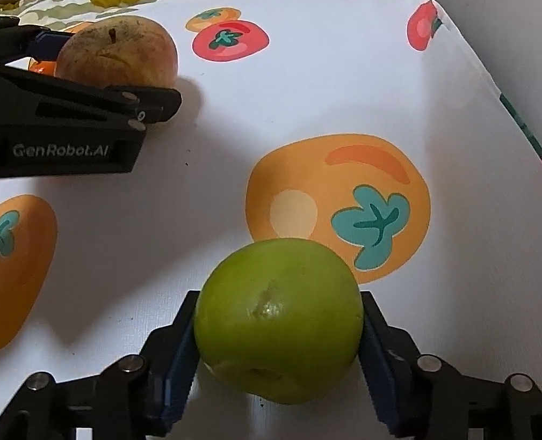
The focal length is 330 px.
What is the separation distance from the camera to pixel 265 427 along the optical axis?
107 mm

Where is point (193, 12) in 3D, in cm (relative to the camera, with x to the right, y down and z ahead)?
(-7.3, -19.2, 25.6)

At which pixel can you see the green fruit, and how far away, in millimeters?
[278,320], 82 millimeters

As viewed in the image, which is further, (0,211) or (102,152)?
(0,211)

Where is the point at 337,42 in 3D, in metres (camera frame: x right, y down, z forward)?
(0.049, -0.133, 0.217)

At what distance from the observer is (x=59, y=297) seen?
0.442 feet

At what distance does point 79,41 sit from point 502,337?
24.6 cm

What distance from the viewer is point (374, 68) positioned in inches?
7.87

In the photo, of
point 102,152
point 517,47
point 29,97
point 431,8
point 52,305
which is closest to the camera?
point 29,97

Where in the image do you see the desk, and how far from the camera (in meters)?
[463,105], 0.122 meters

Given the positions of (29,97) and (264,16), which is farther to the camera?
(264,16)

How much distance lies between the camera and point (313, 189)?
0.157 metres

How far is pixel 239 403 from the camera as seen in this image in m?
0.112

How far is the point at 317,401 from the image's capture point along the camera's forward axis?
111mm

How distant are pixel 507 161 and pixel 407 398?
9.2 centimetres

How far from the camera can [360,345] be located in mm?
101

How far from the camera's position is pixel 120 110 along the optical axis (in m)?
0.109

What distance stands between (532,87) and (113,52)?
30.57 inches

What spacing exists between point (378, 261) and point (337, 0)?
10.07 inches
